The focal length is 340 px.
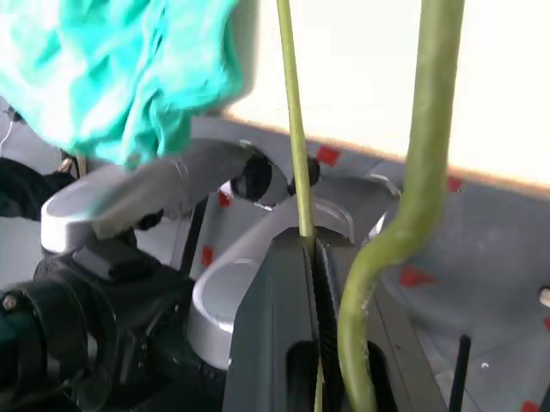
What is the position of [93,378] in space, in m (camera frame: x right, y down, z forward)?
(-0.135, 0.130, 0.251)

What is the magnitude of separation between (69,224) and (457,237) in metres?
0.814

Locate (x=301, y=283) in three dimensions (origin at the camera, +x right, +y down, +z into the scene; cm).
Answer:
(0.6, 1.6, 6.9)

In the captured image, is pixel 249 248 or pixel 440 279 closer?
pixel 249 248

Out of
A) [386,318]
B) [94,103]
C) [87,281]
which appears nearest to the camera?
[386,318]

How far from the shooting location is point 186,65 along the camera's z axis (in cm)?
15.4

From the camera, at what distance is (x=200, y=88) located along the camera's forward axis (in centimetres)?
15.6

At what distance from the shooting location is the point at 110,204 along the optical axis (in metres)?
0.370

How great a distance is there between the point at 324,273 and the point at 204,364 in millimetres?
216

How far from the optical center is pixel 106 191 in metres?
0.375

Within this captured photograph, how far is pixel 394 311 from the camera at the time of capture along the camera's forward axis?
0.066 m

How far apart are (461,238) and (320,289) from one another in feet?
2.835

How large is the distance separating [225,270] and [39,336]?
0.131 metres

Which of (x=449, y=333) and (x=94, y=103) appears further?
(x=449, y=333)

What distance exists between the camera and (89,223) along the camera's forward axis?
1.127ft

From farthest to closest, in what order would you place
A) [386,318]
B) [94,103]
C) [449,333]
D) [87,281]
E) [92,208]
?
1. [449,333]
2. [92,208]
3. [87,281]
4. [94,103]
5. [386,318]

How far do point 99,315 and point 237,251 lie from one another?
11.7 cm

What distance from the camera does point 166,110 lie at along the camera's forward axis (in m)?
0.168

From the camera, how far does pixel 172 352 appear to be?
0.851 ft

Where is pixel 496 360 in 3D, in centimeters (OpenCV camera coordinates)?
(53.5, 37.2, 80.3)

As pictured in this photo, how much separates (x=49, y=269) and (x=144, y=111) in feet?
0.604

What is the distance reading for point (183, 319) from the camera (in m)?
0.280
